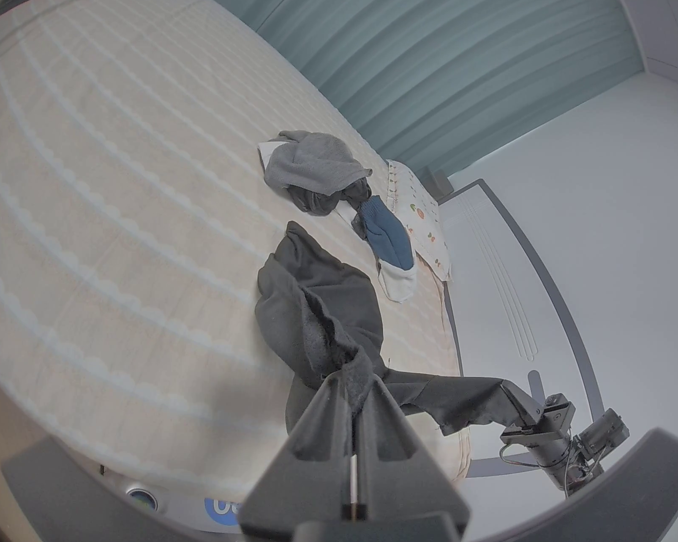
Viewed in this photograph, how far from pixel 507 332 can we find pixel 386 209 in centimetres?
61.7

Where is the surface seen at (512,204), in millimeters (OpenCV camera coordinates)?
(913, -349, 919)

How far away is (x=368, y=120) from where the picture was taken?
129.3cm

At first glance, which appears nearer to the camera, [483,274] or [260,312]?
[260,312]

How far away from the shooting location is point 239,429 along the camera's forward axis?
0.21 m

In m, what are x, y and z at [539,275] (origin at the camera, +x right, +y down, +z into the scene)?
(0.765, 0.024, 0.644)

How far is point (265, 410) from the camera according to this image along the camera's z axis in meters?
0.24

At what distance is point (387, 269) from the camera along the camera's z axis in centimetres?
55.5

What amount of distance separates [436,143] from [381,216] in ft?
4.13

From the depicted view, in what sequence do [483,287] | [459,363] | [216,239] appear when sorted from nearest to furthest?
[216,239] < [459,363] < [483,287]

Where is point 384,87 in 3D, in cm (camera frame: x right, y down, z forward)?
(27.4, -116.8, 110.4)

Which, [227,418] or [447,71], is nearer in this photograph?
[227,418]

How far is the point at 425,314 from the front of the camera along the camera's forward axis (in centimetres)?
70.6

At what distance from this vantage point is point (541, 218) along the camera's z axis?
2.459 ft

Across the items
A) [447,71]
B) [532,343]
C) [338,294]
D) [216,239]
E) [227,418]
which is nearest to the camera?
[227,418]

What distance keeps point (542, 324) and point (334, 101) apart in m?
1.64

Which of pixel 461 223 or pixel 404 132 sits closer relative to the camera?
pixel 461 223

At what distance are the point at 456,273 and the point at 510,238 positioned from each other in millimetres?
304

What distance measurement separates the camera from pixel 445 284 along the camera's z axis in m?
0.96

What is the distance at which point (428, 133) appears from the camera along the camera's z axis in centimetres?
130.6

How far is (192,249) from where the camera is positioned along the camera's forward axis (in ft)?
0.83

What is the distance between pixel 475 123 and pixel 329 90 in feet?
3.40

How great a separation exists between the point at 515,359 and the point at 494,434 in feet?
0.84
